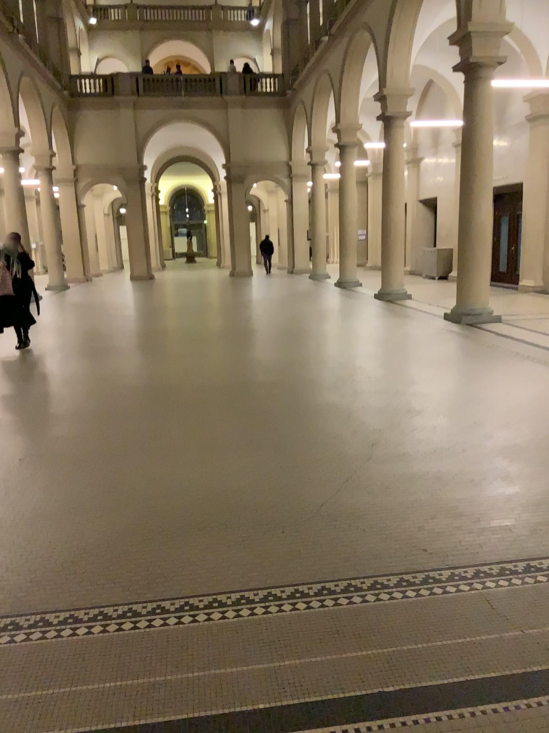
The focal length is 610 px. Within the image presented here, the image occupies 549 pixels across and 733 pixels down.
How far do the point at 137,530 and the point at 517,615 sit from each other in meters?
1.96

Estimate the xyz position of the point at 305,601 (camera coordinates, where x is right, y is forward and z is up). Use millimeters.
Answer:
(143, 2660, -1062)

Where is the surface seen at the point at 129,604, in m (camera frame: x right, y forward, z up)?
(-0.64, 2.67, -1.08)

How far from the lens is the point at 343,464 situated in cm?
421

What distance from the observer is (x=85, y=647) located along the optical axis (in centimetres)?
240

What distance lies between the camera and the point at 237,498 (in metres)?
3.73

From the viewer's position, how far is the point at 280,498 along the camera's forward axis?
3.72 meters

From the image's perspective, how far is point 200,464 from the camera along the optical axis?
4.27 m

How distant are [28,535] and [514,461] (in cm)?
309

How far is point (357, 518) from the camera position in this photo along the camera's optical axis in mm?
3416

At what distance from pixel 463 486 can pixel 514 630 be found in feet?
4.56

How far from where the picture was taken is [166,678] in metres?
2.22

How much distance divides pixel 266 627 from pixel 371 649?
17.3 inches

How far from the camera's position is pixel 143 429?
16.3 feet

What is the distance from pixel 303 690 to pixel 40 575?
57.1 inches

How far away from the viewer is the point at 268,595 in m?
2.71

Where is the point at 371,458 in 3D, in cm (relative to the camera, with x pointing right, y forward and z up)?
(69, 428, -70)
